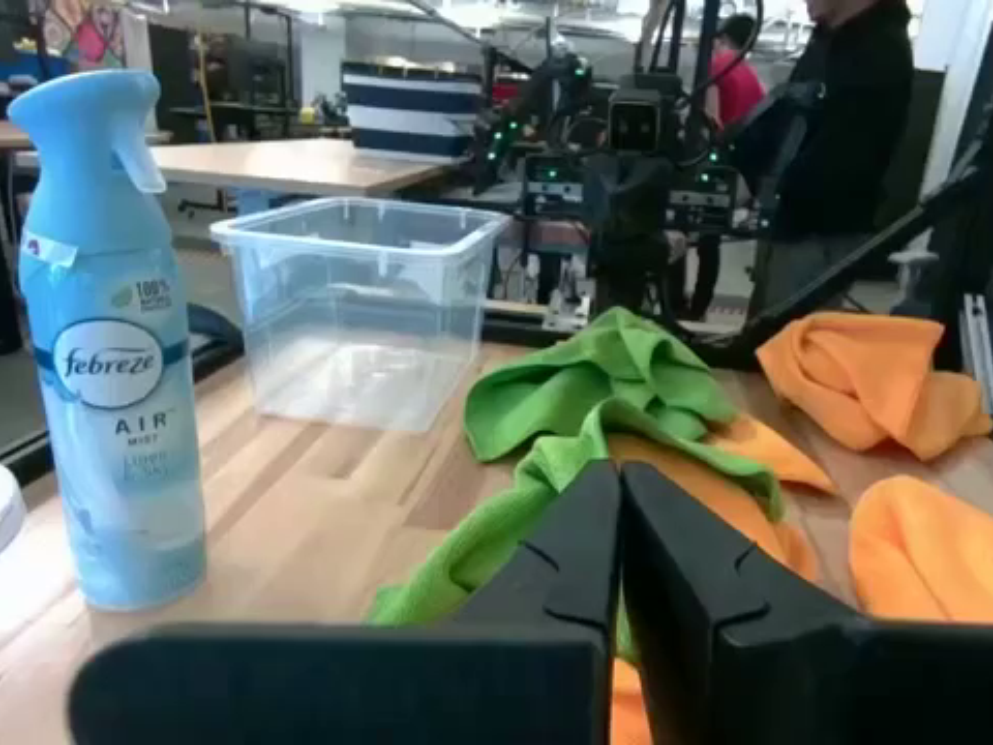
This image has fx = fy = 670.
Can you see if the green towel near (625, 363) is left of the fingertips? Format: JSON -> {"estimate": false}
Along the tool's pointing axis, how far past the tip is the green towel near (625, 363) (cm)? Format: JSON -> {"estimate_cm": 34.5}
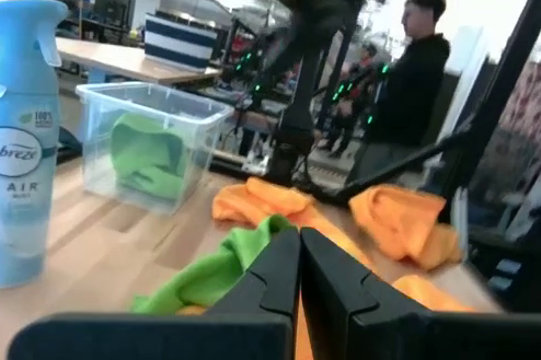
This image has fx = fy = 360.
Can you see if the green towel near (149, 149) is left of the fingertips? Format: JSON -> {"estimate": true}
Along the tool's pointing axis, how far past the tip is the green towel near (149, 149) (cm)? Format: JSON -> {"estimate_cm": 38.2}
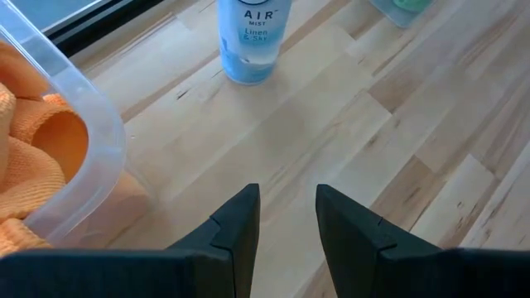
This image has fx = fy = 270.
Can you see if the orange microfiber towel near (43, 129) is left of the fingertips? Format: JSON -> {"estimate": true}
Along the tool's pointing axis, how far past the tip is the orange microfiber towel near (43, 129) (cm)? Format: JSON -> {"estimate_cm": 5.4}
